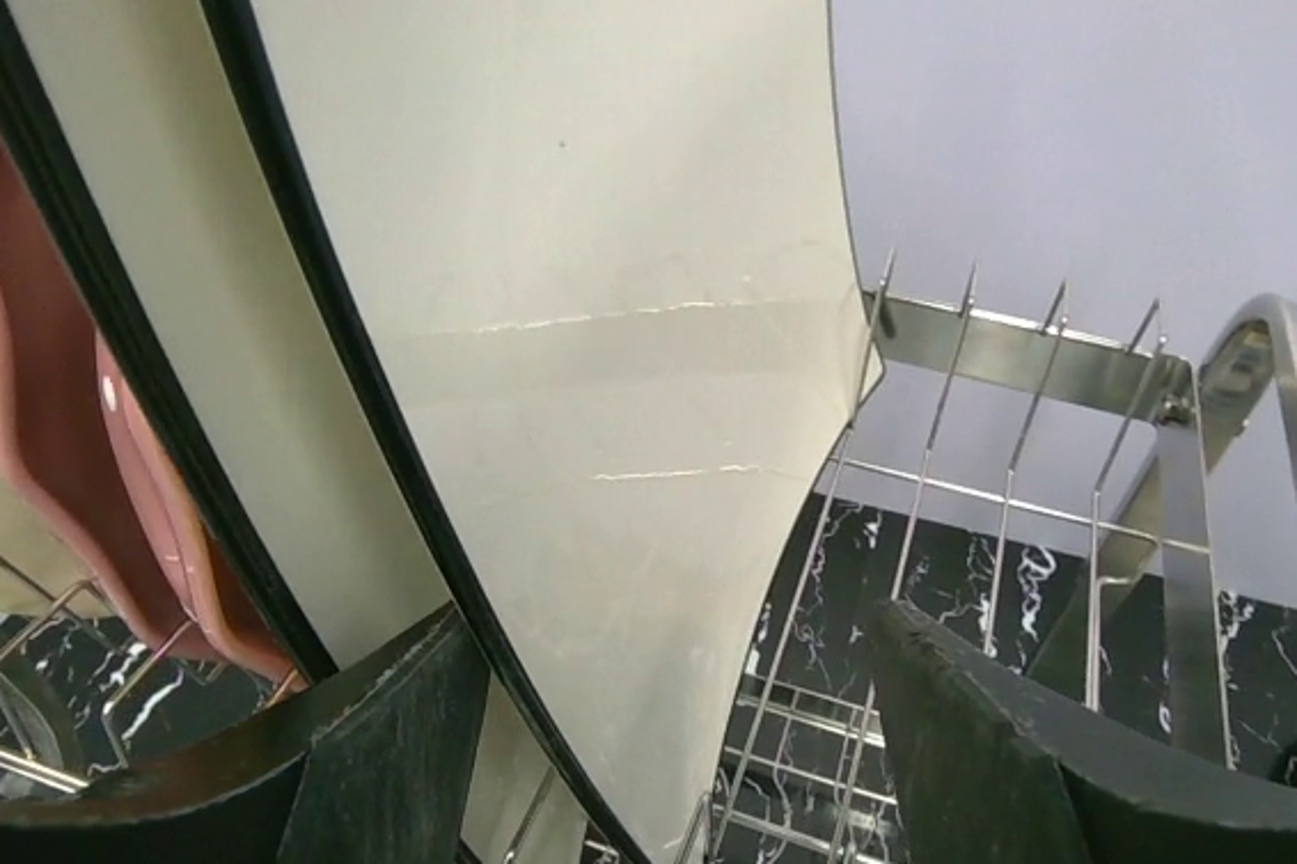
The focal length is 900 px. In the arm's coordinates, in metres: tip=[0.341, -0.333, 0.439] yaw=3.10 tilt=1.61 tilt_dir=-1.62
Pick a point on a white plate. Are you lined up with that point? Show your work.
White plate: pixel (571, 152)
Going straight down, the gripper lands at: (676, 799)
Offset right in the picture: about -0.023 m
Offset up in the picture: about 0.061 m
Picture right, in the arm's axes = (cos(yaw), sin(yaw)) = (cos(3.10), sin(3.10)) = (-0.999, 0.042)
Picture up, in the arm's axes = (-sin(yaw), cos(yaw)) = (-0.042, -0.999)
Move = offset right * picture right + offset up * picture up = -0.023 * (-0.999, 0.042) + 0.061 * (-0.042, -0.999) = (0.020, -0.062) m
Target = tip + move = (0.341, -0.333) + (0.020, -0.062) = (0.361, -0.395) m
Distance to move = sqrt(0.020^2 + (-0.062)^2) = 0.065 m
Lined up (within 0.02 m)? 0.065 >= 0.02, so no
